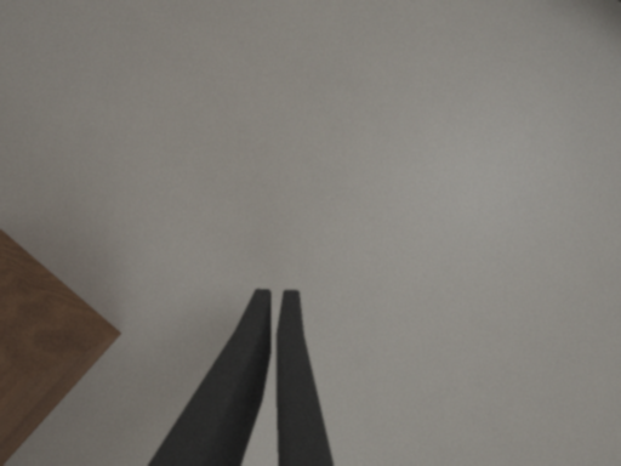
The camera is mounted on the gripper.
Please report the distance between the lens and the spot at column 157, row 322. Use a full sentence.
The range from the camera to the spot at column 157, row 322 is 5.5 inches.
If I'm looking through this camera, how far away is the spot at column 417, row 197? Use a full sentence.
The depth of the spot at column 417, row 197 is 5.8 inches.
please estimate depth for the spot at column 330, row 331
Use a full sentence.
Along the camera's viewing axis, the spot at column 330, row 331 is 5.6 inches out.
Camera distance of the spot at column 434, row 312? Use a full sentence.
The camera is separated from the spot at column 434, row 312 by 5.7 inches.
What is the distance between the camera and the spot at column 457, row 425? Use a full sentence.
The estimated depth of the spot at column 457, row 425 from the camera is 5.7 inches.
What's the z-distance of the spot at column 593, row 433 from the camera? Use a full sentence.
As far as I can tell, the spot at column 593, row 433 is 5.8 inches from the camera.
